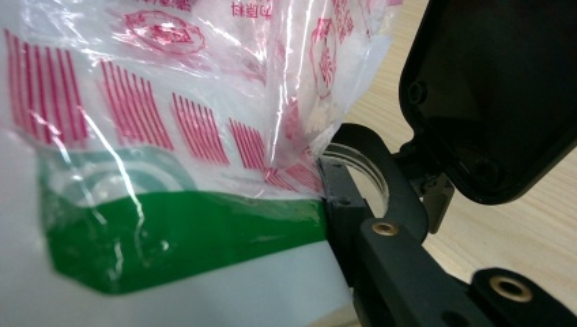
- farther from camera (the point at (423, 213) vs the point at (530, 221)): The point at (530, 221)
- line length the point at (530, 221) to the point at (490, 36): 6.4in
- the point at (489, 220) range from camera: 7.8in
- the point at (490, 36) depth estimate: 3.7in
- range to the point at (387, 68): 13.2in
